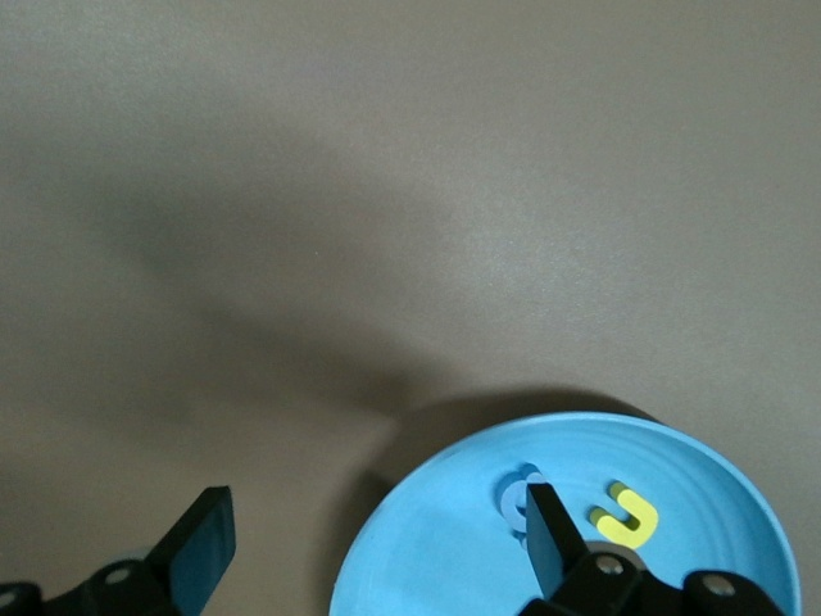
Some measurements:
(1) Hey, is the blue plate at (719,476) within 0.2 m of your fingertips right now?
Solution: Yes.
